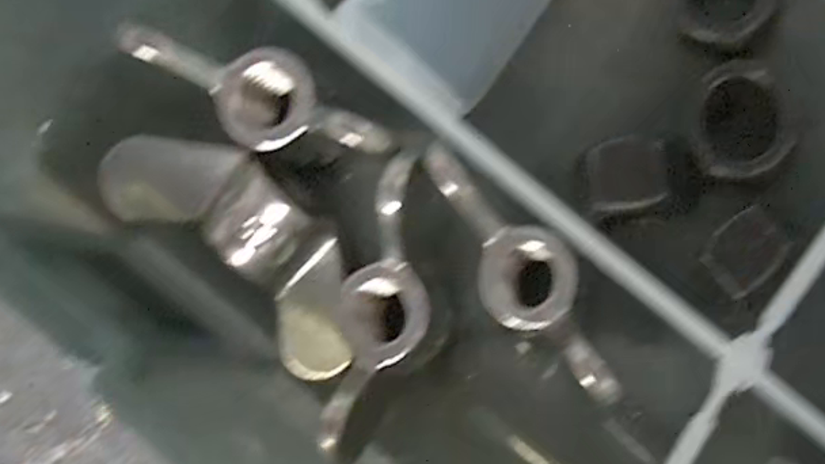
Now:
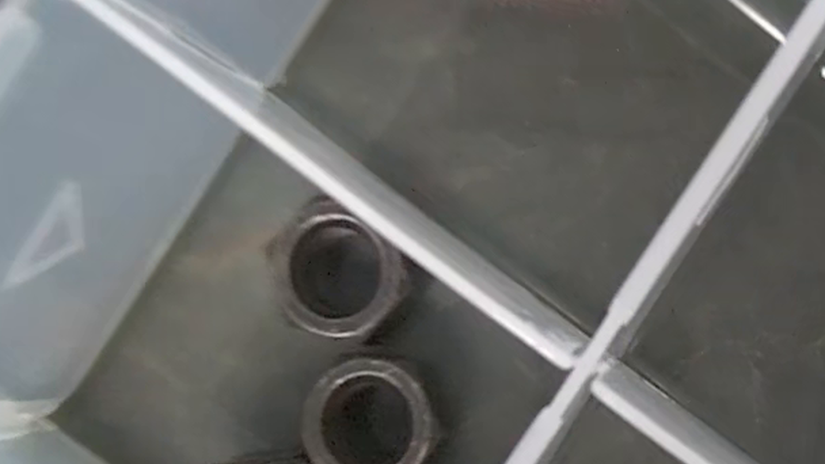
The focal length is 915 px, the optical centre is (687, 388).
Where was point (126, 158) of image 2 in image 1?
out of view
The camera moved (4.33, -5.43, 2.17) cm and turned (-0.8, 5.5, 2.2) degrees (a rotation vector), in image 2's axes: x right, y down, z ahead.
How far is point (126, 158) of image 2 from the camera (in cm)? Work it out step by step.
In image 1: out of view, so can't triangulate
Estimated depth: about 13.1 cm
